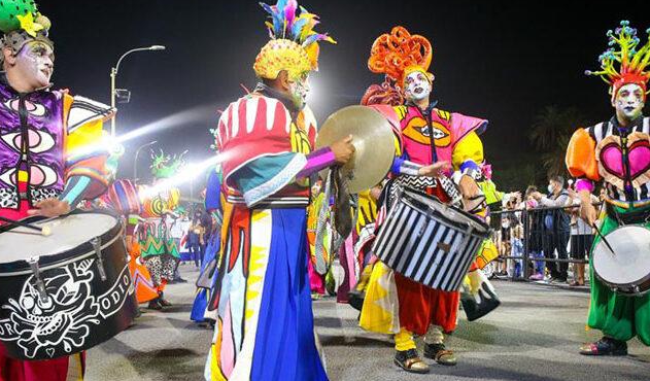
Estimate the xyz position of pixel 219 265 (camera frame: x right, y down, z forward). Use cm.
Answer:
(-58, 41, 306)

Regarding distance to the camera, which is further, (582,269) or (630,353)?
(582,269)

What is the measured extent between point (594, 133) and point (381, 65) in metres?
1.90

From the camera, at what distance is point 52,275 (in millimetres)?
2277

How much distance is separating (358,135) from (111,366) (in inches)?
119

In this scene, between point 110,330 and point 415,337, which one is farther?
point 415,337

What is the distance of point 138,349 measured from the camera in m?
5.22

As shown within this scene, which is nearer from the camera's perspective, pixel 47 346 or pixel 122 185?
pixel 47 346

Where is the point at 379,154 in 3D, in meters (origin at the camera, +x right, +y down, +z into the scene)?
(0.29, -0.19, 2.95)

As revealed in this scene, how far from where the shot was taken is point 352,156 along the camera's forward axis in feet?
9.89

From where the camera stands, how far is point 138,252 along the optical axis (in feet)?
25.4

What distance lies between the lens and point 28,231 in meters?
2.51

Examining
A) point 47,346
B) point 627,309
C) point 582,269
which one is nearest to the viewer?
point 47,346

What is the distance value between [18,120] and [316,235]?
171cm

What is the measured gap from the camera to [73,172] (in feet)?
9.48

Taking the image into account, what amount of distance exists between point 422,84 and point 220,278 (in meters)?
2.53

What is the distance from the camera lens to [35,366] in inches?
105

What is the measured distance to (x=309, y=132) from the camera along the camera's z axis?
333 centimetres

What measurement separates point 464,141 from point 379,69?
3.69ft

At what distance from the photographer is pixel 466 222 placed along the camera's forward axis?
3.51 meters

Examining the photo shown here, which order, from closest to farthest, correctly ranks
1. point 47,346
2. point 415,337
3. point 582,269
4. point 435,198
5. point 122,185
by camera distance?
point 47,346
point 435,198
point 415,337
point 122,185
point 582,269

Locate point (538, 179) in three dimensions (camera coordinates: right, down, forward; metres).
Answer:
(13.50, -0.68, 35.89)

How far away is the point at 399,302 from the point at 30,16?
3108mm
